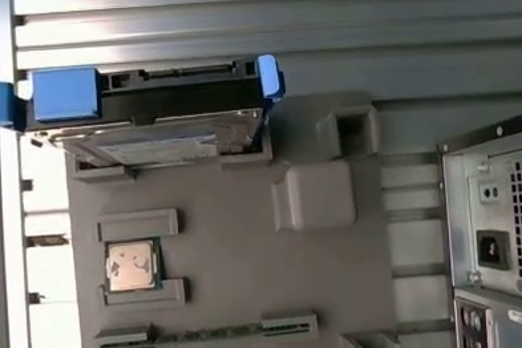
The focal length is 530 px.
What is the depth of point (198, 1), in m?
0.38
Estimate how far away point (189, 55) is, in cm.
37.8
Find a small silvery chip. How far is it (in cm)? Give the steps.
Pixel: (132, 262)
Edge pixels: (107, 268), (156, 264)
Size in pixels = sqrt((156 - 107)^2 + (268 - 264)^2) = 49 px
True size: about 3.3 cm
Distance = focal length * true size / size in pixels = 530 * 3.3 / 49 = 35.7 cm
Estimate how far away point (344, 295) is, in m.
0.37
